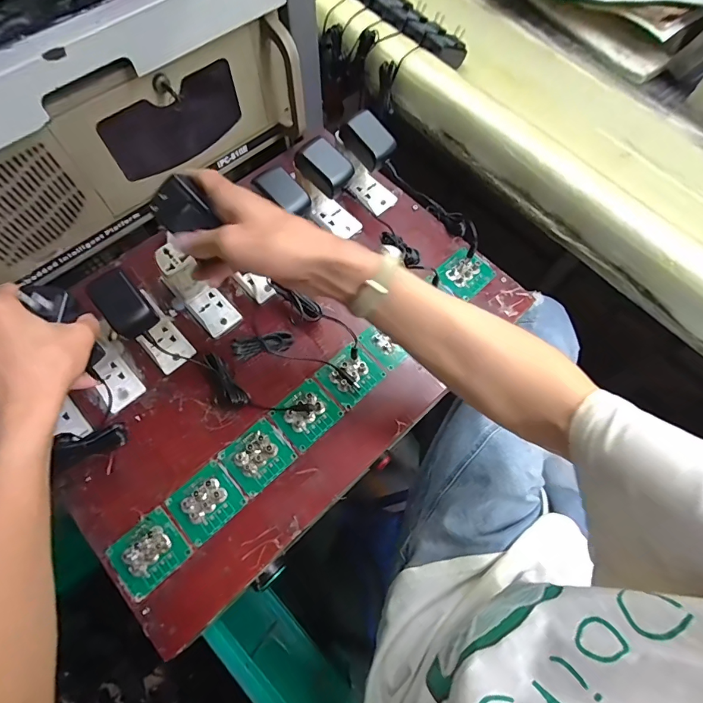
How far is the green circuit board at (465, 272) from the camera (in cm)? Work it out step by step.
Edge pixels: (445, 292), (482, 257)
Real size ≈ 6.8 cm
Apparent size = √((482 - 445)² + (292 - 257)²) = 51 px
Focal length ≈ 400 px
Depth = focal length · real size / apparent size = 400 · 6.8 / 51 = 53.3 cm
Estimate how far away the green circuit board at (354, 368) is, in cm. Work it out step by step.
Edge pixels: (330, 393), (370, 356)
Real size ≈ 6.6 cm
Apparent size = √((370 - 330)² + (393 - 356)²) = 54 px
Depth = focal length · real size / apparent size = 400 · 6.6 / 54 = 48.9 cm
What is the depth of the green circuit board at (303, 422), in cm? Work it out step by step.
Edge pixels: (284, 434), (328, 396)
Real size ≈ 6.8 cm
Apparent size = √((328 - 284)² + (434 - 396)²) = 58 px
Depth = focal length · real size / apparent size = 400 · 6.8 / 58 = 46.9 cm
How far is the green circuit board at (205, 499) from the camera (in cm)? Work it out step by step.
Edge pixels: (179, 526), (232, 480)
Real size ≈ 7.5 cm
Apparent size = √((232 - 179)² + (526 - 480)²) = 70 px
Depth = focal length · real size / apparent size = 400 · 7.5 / 70 = 42.9 cm
